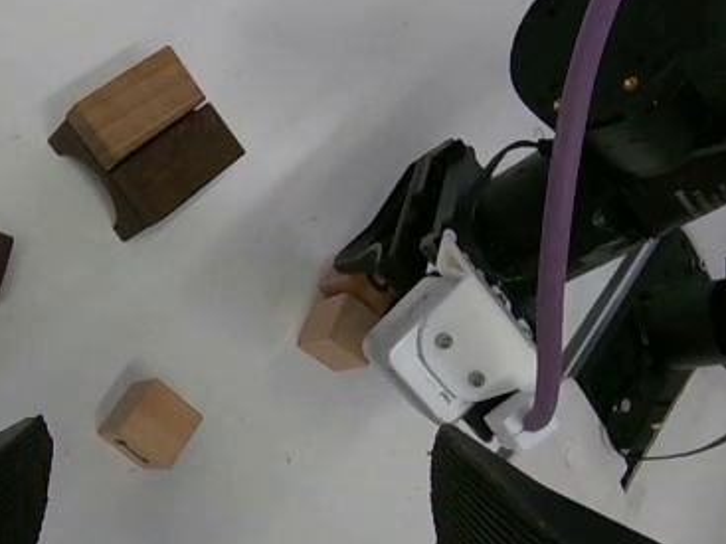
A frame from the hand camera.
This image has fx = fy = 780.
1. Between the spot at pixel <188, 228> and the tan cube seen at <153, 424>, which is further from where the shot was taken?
The spot at pixel <188, 228>.
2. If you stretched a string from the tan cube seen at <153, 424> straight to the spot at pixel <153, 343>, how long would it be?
52 millimeters.
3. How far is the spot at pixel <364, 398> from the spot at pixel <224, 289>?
107 millimeters.
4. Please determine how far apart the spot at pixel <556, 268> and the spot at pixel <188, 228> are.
212 millimeters.
